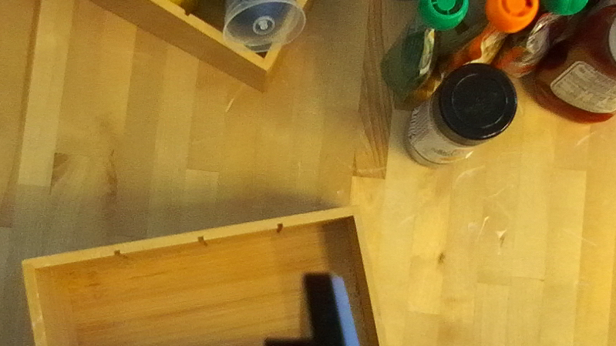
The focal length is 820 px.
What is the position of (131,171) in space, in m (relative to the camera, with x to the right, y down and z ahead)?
(-0.150, -0.001, 0.679)

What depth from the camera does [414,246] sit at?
27.14 inches

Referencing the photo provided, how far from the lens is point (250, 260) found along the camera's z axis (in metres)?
0.67

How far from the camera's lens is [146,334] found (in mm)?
650

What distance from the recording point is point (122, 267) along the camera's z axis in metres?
0.65

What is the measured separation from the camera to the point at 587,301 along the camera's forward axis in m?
0.69

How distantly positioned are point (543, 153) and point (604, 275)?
4.49 inches

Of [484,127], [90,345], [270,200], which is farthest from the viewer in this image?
[270,200]

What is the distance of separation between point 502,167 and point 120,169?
12.71 inches

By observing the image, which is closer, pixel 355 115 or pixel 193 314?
pixel 193 314

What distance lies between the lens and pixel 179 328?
654 mm

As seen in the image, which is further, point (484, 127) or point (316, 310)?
point (484, 127)

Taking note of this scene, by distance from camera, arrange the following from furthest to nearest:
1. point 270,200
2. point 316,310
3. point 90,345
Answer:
point 270,200
point 90,345
point 316,310

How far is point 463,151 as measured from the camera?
0.63 metres

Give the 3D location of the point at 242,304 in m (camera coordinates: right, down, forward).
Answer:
(-0.054, 0.109, 0.661)

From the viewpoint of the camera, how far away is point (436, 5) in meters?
0.56

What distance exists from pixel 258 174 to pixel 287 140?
38 millimetres

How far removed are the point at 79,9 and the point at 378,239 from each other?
1.058 feet

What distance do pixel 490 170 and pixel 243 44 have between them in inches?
9.39

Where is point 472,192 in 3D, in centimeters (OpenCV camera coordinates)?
(13.8, 1.8, 70.1)

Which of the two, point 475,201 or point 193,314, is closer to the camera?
point 193,314

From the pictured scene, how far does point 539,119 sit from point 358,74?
158 millimetres

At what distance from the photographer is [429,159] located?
672 mm
